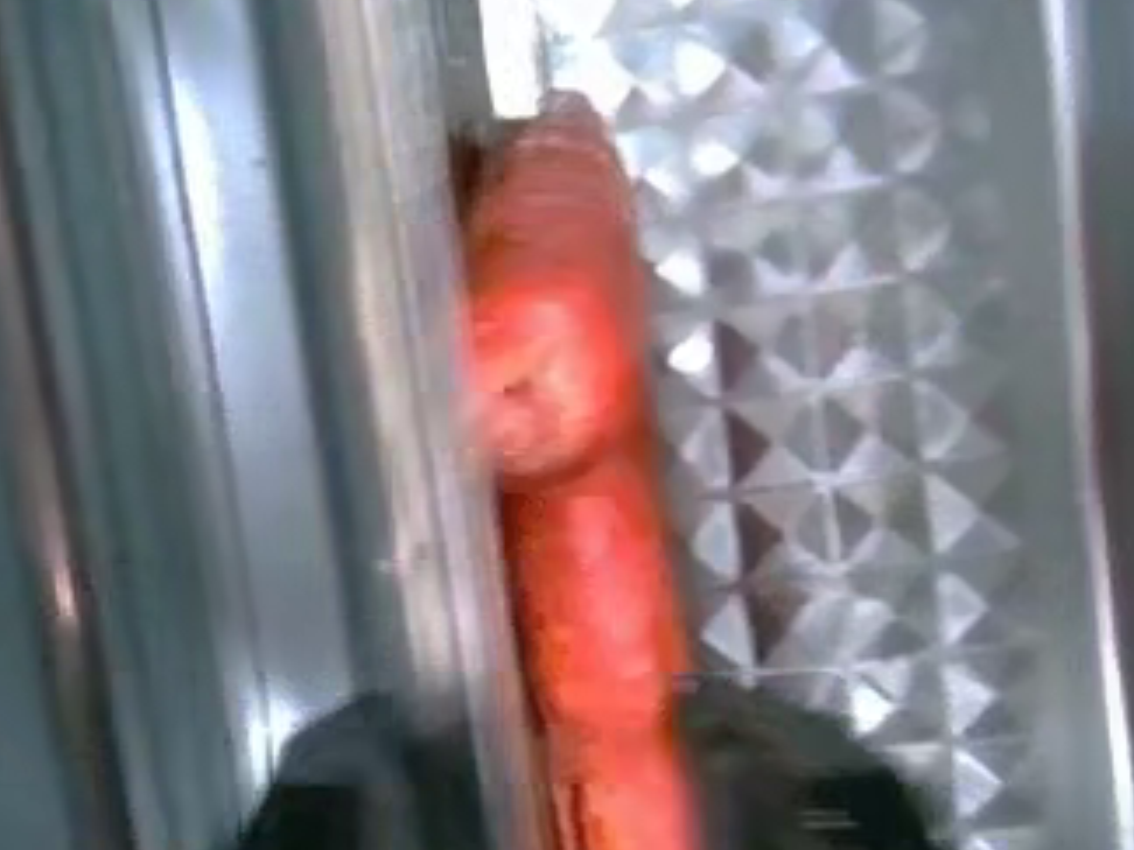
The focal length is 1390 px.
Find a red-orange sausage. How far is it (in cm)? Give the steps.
Location: (600, 722)
Edges: (522, 652), (685, 632)
Apparent size = √((685 − 522)² + (652 − 632)²) = 164 px
Actual size ≈ 1.2 cm
Distance from the camera = focal length × actual size ÷ apparent size = 1390 × 1.2 ÷ 164 = 10.2 cm
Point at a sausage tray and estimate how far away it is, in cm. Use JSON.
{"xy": [414, 480], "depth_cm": 9.0}
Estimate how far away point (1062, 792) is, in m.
0.222
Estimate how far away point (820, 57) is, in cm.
22.6
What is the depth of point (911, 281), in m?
0.217
